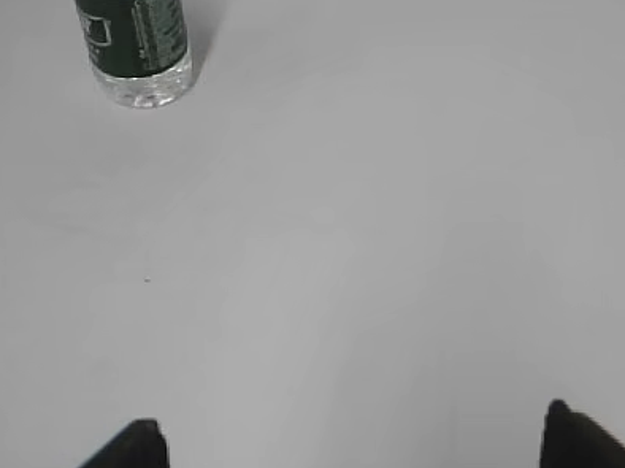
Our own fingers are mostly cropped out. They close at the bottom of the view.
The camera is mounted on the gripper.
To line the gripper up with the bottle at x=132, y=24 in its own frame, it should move 11.1 cm left and 3.3 cm up.
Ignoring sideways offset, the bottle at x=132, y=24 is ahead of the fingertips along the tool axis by 33.8 cm.
